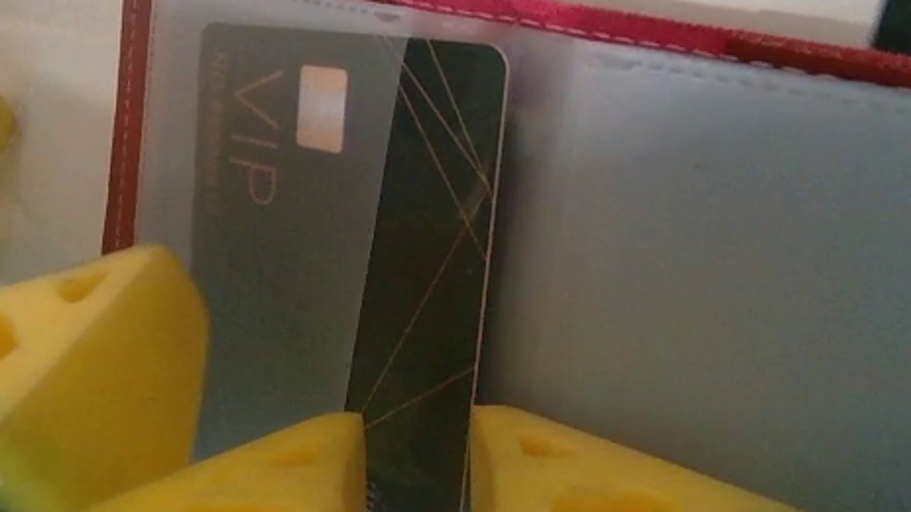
- What's the sideways correction so the jaws line up with the card holder at column 754, row 274? In mm, please. Positive means right.
= 32
- The card holder at column 754, row 274 relative to the end effector axis, up/down, as seen from the wrist camera? In mm, please. Positive means up.
= 30
